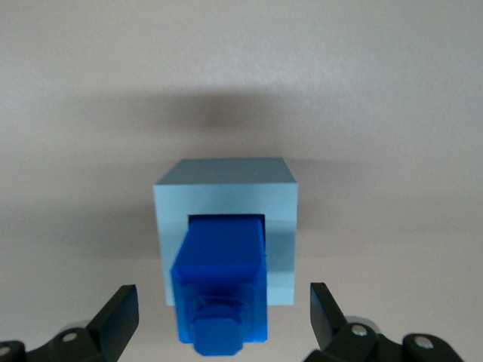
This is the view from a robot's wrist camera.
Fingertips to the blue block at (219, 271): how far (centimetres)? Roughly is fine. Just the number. 2
